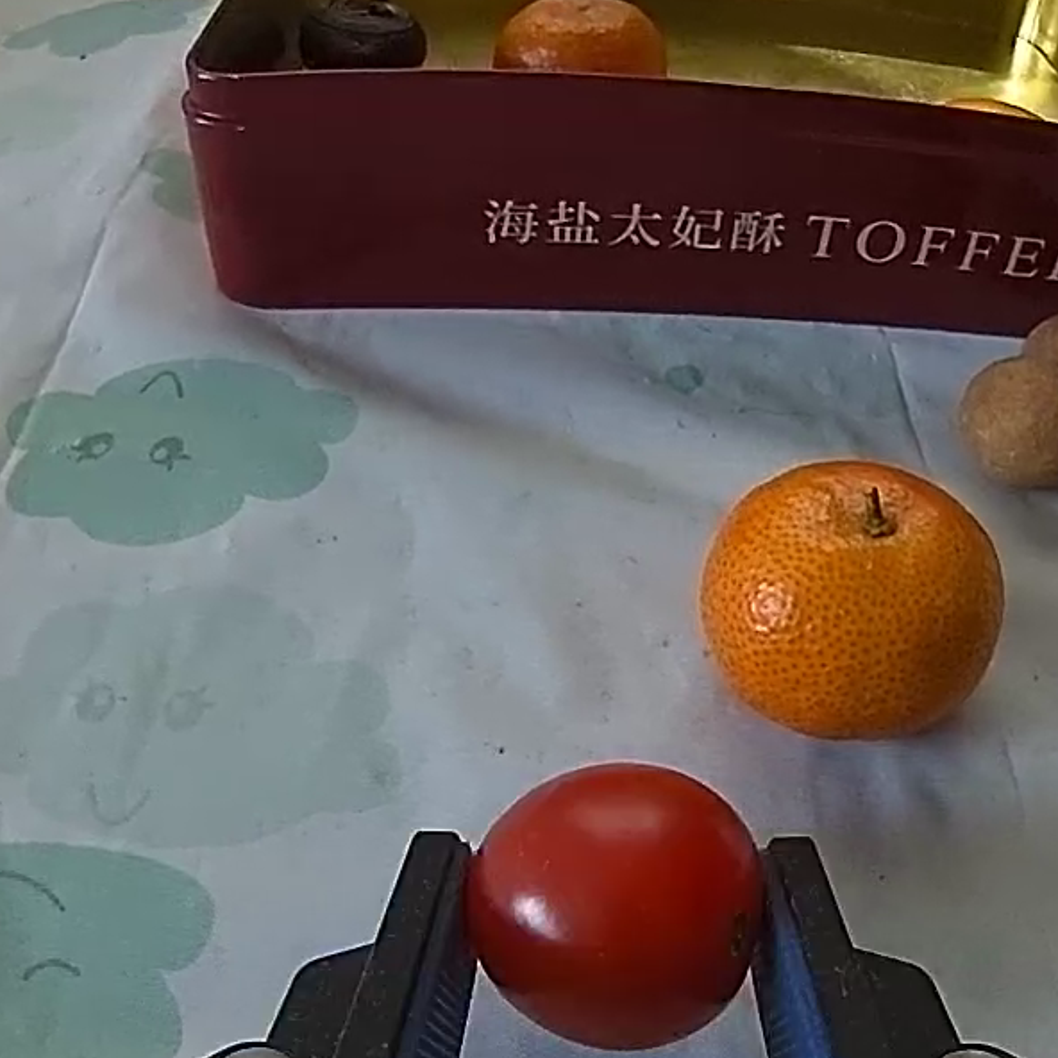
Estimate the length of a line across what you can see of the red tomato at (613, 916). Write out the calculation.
Physical size ~ 2.9 cm
Opposite edges: (613, 764), (613, 1048)
Size in the image = 1048 - 764 = 284 px
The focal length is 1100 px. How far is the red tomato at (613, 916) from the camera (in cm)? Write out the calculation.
Depth = focal length * physical size / size in the image = 1100 * 2.9 / 284 = 11.2 cm
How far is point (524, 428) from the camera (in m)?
0.193
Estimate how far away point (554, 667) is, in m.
0.162
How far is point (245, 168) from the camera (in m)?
0.187
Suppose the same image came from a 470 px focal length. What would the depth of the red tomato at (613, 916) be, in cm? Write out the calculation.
Depth = focal length * physical size / size in the image = 470 * 2.9 / 284 = 4.8 cm
